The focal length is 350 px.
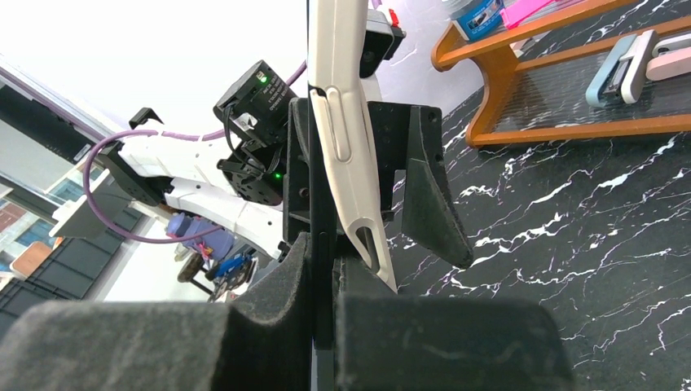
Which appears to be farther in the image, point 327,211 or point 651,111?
point 651,111

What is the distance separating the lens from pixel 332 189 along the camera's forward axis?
11.3 cm

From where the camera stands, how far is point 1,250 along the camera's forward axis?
219.1 centimetres

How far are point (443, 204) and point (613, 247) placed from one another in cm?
23.7

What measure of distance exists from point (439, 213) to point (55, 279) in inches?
98.79

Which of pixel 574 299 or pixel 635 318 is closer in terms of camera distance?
pixel 635 318

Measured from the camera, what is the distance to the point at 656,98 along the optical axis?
1.326ft

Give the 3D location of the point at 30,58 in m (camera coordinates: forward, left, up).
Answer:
(0.663, 0.599, 0.267)

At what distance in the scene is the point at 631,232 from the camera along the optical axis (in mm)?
347

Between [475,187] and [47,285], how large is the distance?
239.7 cm

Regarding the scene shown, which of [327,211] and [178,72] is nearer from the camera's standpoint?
[327,211]

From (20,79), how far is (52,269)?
1834mm

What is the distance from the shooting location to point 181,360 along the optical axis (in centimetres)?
3.0

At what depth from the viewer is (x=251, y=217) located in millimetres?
533

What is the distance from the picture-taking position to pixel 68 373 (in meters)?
0.029

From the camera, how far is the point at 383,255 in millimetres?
124

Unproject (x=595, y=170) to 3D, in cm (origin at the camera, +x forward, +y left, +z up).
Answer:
(41.7, -29.7, 3.4)

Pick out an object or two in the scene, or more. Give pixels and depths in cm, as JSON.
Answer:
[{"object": "cream case", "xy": [347, 122], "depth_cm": 10.6}]
